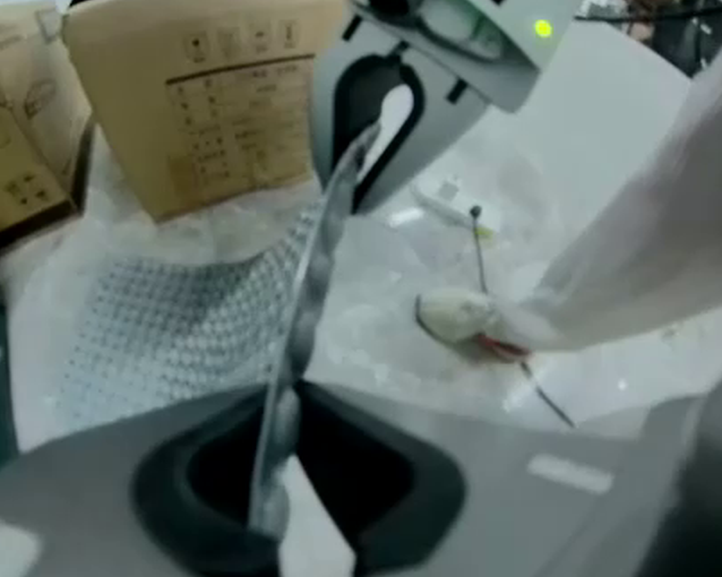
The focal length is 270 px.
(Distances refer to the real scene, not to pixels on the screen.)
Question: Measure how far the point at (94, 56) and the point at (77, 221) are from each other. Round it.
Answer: 18 in

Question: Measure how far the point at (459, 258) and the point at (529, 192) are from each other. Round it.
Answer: 18 in

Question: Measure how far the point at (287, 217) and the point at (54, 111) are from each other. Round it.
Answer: 27 in

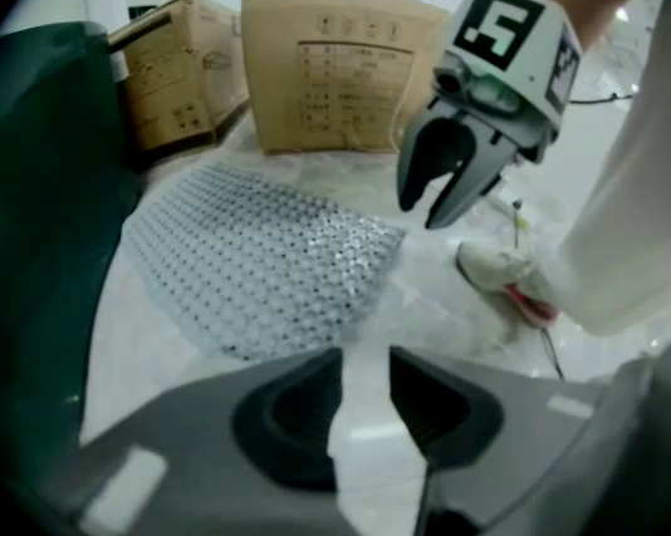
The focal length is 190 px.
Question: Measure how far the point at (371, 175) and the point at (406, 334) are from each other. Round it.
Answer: 16 in

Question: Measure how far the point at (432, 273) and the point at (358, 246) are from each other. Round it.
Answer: 6 in

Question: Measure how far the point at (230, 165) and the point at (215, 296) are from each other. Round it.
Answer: 17 in

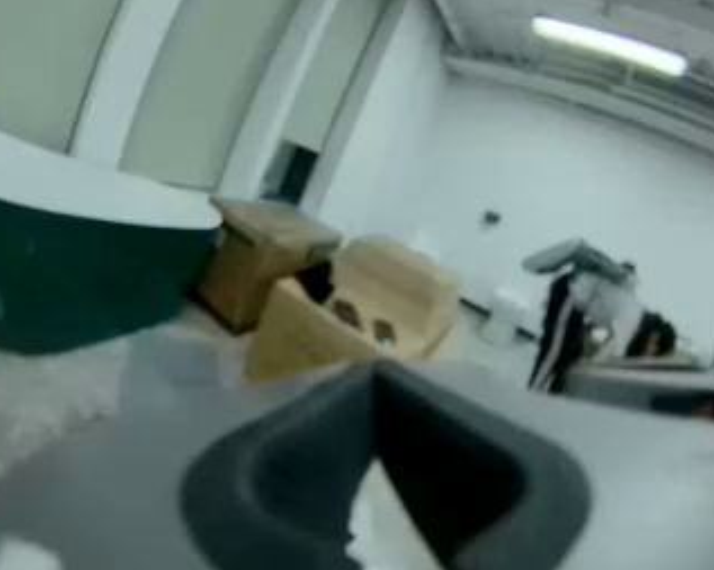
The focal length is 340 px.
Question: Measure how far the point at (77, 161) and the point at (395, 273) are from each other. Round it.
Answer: 57 in

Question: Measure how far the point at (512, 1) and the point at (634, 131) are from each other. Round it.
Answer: 73 in

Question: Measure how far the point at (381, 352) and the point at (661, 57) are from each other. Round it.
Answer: 99 in

